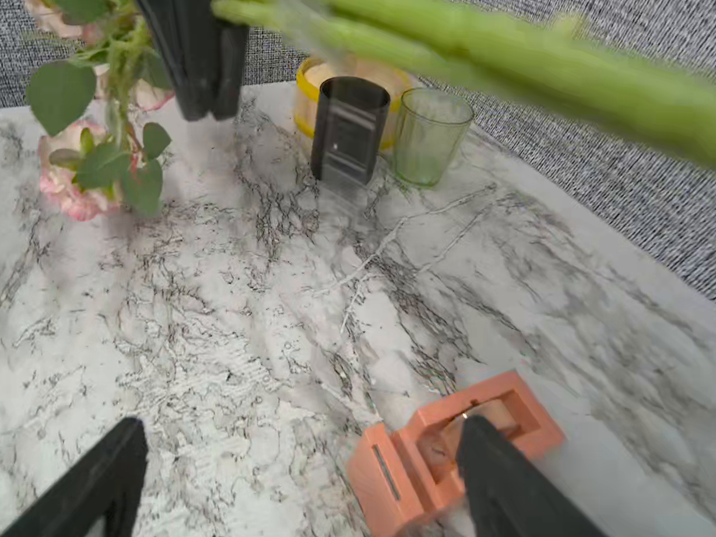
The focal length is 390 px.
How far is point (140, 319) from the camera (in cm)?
32.4
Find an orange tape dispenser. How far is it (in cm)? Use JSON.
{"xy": [401, 474], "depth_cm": 20.7}
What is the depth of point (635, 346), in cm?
35.8
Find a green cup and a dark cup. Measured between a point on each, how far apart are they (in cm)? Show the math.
Green cup: pixel (430, 136), depth ≈ 44.6 cm
Dark cup: pixel (351, 136), depth ≈ 43.5 cm
Gap across the image ≈ 9.1 cm
Depth gap = 44.6 - 43.5 = 1.1 cm
Straight-line distance = sqrt(gap across the image^2 + depth gap^2) = sqrt(9.1^2 + 1.1^2) = 9.2 cm
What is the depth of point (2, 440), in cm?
24.9
